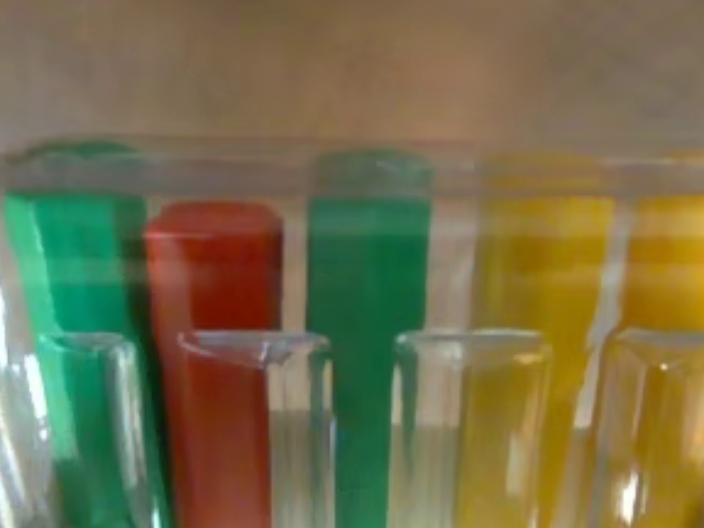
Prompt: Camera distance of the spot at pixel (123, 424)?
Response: 6.2 centimetres

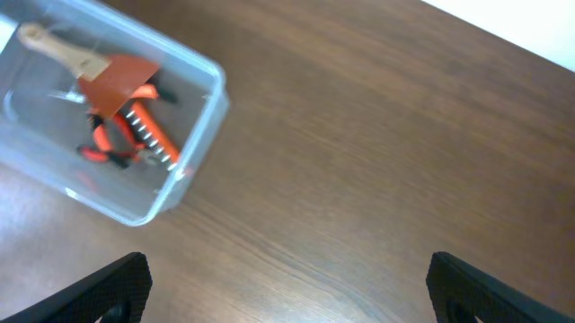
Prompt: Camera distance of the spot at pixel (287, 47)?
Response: 40.7 centimetres

